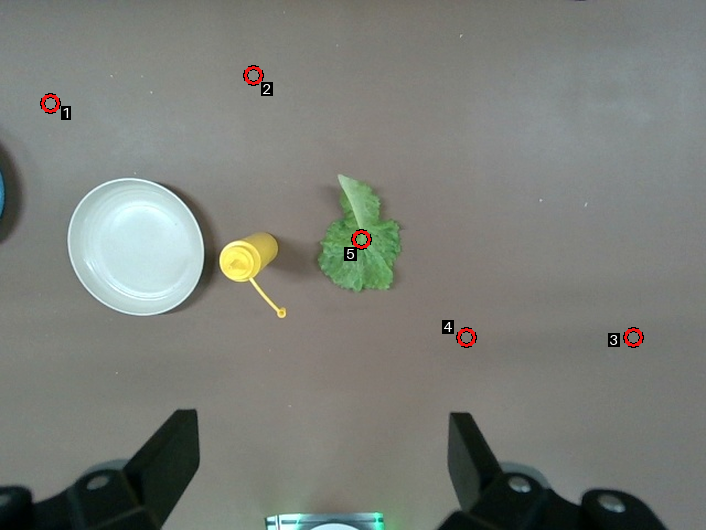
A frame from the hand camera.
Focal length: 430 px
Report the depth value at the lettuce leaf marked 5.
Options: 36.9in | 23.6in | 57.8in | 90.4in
23.6in
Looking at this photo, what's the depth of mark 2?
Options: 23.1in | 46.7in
23.1in
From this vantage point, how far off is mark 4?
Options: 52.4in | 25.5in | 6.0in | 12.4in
25.5in
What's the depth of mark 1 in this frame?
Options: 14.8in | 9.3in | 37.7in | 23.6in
23.6in
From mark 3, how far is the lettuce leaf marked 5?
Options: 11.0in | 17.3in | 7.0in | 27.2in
17.3in
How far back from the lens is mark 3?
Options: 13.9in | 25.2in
25.2in
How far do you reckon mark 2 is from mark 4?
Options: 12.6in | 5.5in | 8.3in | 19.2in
19.2in
